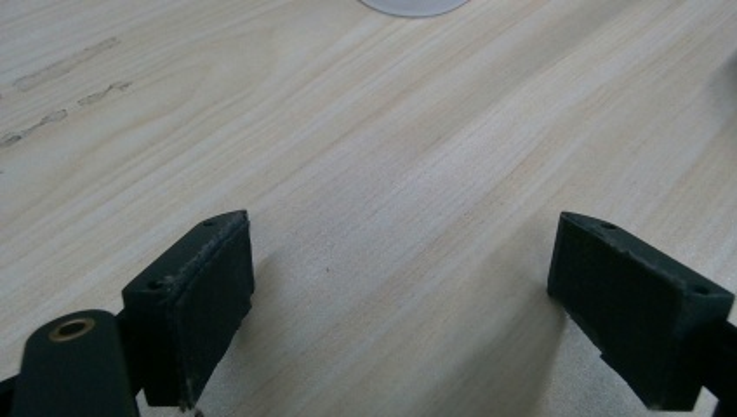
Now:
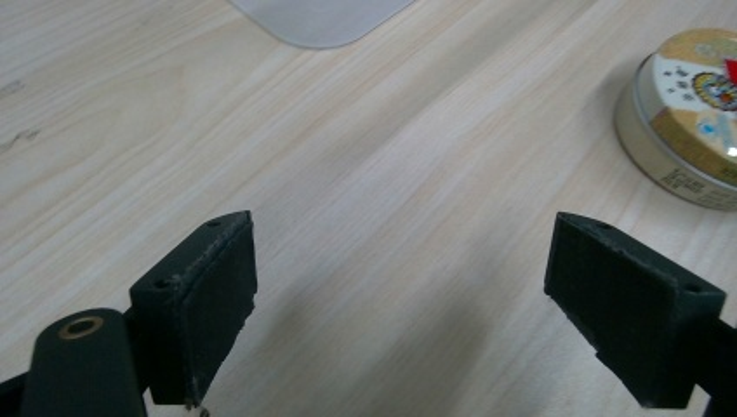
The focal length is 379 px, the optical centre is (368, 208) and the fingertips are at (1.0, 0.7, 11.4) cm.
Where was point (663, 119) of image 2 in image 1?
out of view
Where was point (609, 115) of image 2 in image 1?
out of view
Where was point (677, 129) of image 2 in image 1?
out of view
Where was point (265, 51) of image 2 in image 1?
[356, 17]
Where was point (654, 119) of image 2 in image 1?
out of view
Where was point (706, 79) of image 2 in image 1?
out of view
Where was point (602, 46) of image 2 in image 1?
[726, 21]
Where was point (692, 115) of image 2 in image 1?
out of view
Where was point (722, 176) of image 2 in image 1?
out of view
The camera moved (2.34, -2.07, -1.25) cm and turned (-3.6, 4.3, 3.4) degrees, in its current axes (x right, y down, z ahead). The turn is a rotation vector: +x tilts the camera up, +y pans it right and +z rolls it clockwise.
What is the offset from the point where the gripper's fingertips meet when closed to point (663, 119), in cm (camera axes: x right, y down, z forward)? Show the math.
Match in image 1: out of view, so can't triangulate
Depth ≈ 13.1 cm
Right of the camera ≈ 10.3 cm
Down from the camera ≈ -3.2 cm
From the fingertips = (right, down, depth) - fingertips = (10.3, -3.2, 13.1) - (1.0, 0.7, 11.4) = (9.3, -3.9, 1.7) cm
If I closed now, would that point be between the fingertips? no
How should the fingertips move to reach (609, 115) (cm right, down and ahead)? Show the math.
Match in image 1: out of view, so can't triangulate
Depth ≈ 15.9 cm
Right of the camera = (x - centre x) · depth / focal length = (609 - 368) · 15.9 / 379 = 10.1 cm
Down from the camera = (y - centre y) · depth / focal length = (115 - 208) · 15.9 / 379 = -3.9 cm
From the fingertips = (right, down, depth) - fingertips = (10.1, -3.9, 15.9) - (1.0, 0.7, 11.4) = (9.1, -4.6, 4.5) cm
If I closed now, would that point be between the fingertips? no
